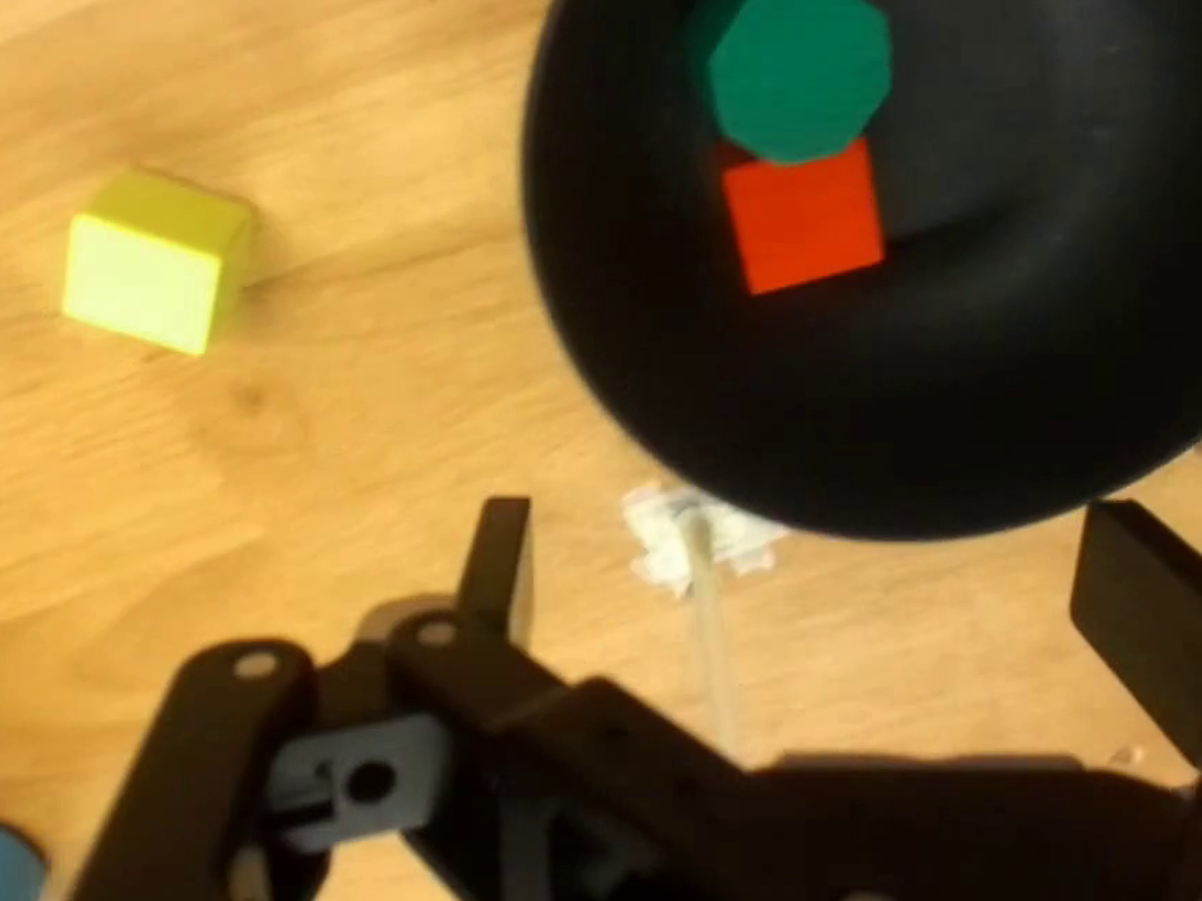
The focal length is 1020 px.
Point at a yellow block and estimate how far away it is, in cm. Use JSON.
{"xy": [158, 233], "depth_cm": 24.7}
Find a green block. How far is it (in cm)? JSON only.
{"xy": [788, 36], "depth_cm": 20.7}
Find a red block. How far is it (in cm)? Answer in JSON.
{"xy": [800, 205], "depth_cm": 23.7}
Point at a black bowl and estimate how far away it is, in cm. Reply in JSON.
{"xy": [1138, 126], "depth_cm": 24.7}
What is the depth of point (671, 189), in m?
0.254
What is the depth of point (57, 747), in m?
0.371
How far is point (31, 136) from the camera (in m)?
0.259
